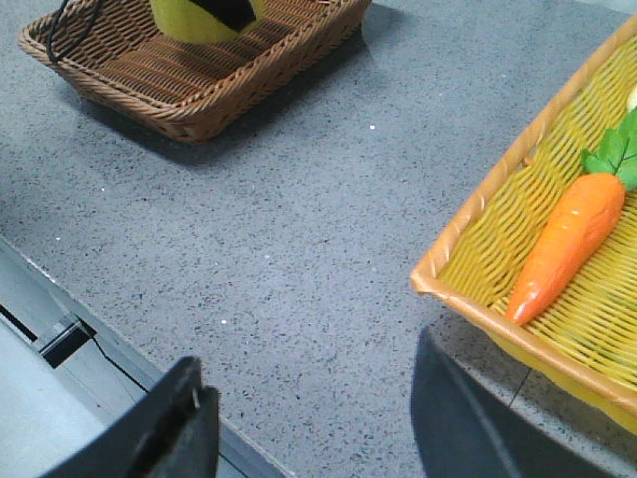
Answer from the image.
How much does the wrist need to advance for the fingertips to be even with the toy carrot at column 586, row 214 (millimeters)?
241 millimeters
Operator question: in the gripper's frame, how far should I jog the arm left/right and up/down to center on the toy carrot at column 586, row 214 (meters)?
right: 0.184 meters, down: 0.034 meters
